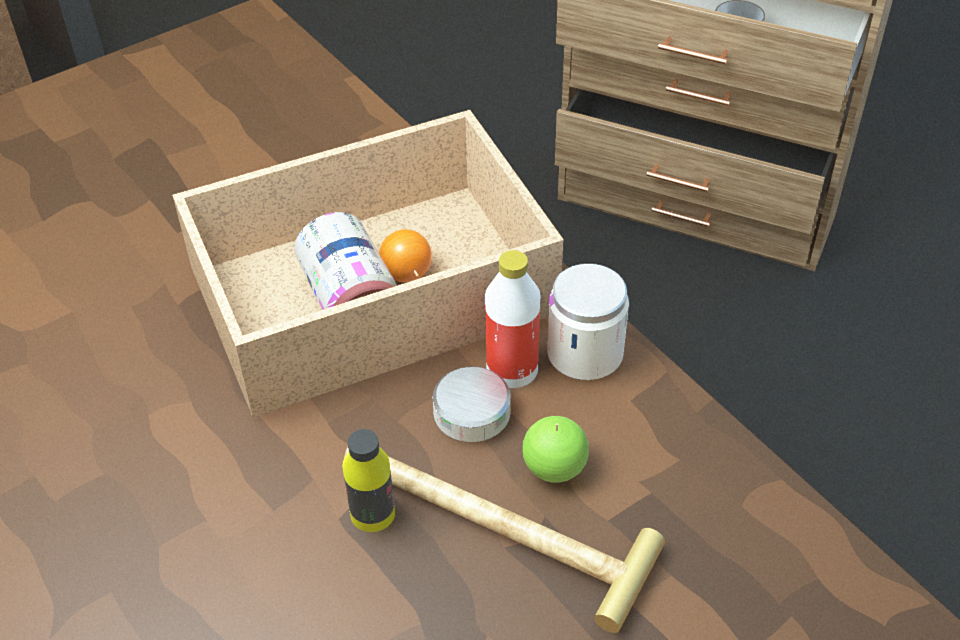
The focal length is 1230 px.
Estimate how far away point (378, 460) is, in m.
1.198
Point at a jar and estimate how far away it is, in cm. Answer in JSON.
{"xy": [587, 321], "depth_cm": 132.4}
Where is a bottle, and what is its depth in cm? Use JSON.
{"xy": [513, 321], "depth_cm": 130.9}
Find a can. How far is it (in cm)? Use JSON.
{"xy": [471, 404], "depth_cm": 133.0}
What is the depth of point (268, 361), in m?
1.315
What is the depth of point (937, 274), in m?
2.626
